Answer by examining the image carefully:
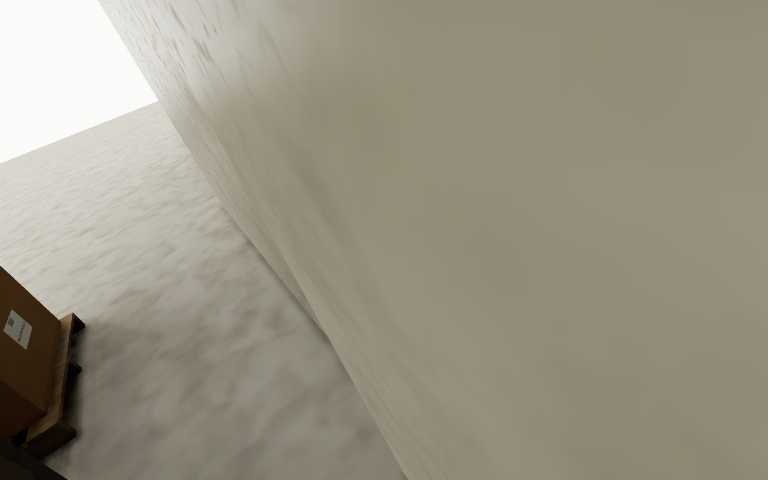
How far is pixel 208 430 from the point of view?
145.6 cm

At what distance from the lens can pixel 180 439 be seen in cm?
146.1

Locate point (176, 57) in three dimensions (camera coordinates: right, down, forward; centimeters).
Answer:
(-25.4, -22.3, 47.2)

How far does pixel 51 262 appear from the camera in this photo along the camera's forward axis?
3.55m

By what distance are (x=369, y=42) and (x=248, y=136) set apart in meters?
0.27

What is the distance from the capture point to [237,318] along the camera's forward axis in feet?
6.50

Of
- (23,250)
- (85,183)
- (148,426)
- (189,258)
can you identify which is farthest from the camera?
(85,183)

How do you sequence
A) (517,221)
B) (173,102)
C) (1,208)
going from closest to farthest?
(517,221), (173,102), (1,208)

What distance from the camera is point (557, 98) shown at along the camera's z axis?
0.08 m

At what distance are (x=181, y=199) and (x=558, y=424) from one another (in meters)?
4.37

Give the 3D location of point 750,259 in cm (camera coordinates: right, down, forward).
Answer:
(6.0, 0.3, 6.3)

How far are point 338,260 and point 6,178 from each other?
13612 mm

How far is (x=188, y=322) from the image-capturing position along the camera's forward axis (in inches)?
82.06

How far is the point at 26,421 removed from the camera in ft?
5.23

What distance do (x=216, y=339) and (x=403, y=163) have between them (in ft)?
6.57

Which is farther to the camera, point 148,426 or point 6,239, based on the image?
point 6,239

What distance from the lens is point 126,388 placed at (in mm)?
1794

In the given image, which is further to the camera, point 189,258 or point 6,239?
point 6,239

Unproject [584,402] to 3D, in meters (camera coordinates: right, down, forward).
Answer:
(0.066, 0.053, 0.126)

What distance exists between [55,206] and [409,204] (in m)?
7.04

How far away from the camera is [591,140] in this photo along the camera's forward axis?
0.07 meters

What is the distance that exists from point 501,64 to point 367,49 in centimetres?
5.4

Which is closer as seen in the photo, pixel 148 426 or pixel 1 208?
pixel 148 426
